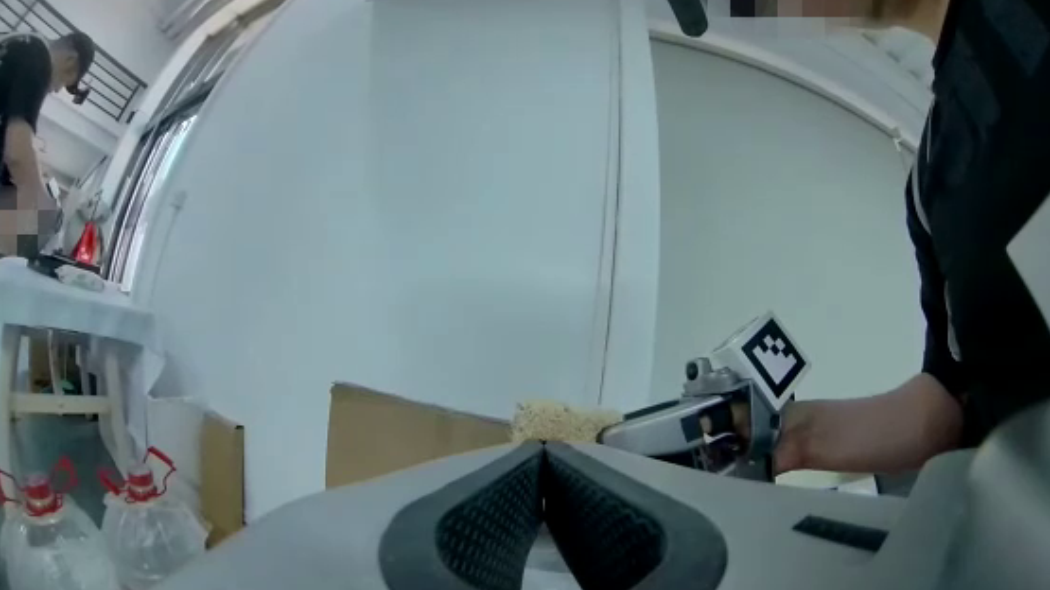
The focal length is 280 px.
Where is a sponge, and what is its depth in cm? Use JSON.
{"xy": [536, 420], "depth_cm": 21.4}
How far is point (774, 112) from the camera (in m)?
0.948
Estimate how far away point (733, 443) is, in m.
0.185
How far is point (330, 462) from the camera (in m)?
0.539
